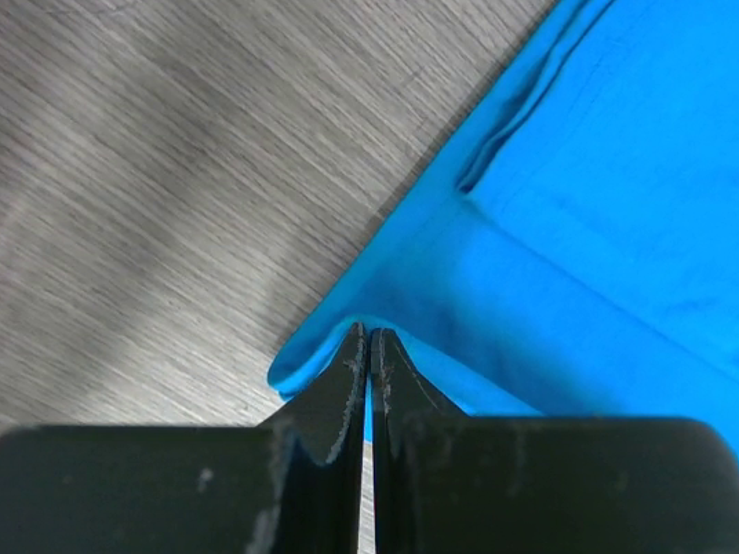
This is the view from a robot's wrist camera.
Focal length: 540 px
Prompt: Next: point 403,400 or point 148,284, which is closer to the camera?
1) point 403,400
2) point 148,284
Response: 1)

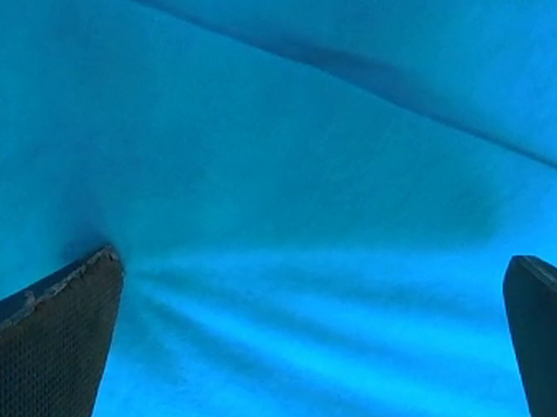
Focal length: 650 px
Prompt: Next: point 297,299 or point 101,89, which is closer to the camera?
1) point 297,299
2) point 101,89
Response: 2)

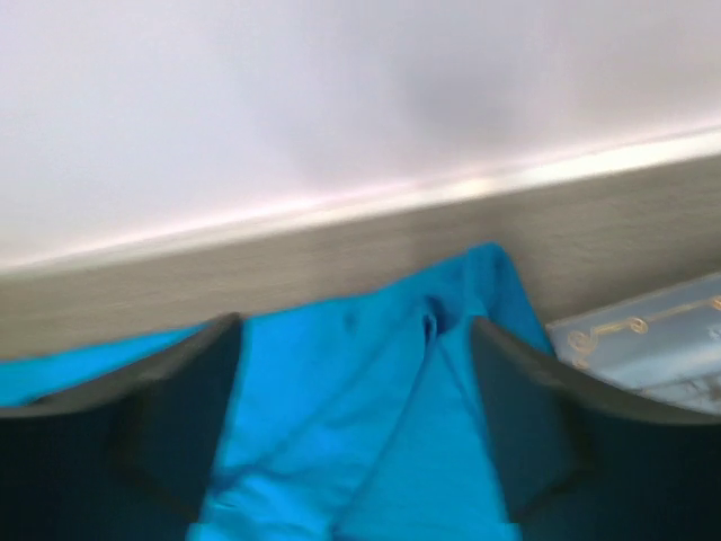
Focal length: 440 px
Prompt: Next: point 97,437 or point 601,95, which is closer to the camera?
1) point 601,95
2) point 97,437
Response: 2)

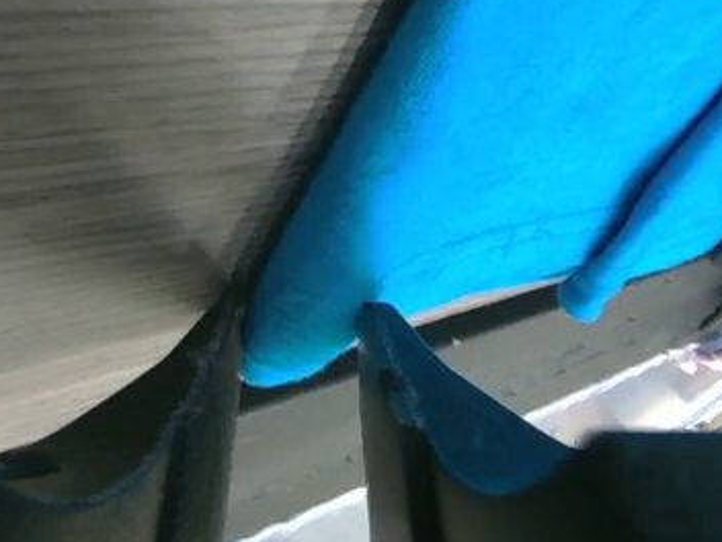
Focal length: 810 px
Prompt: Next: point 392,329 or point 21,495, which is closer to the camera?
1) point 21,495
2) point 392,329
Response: 1)

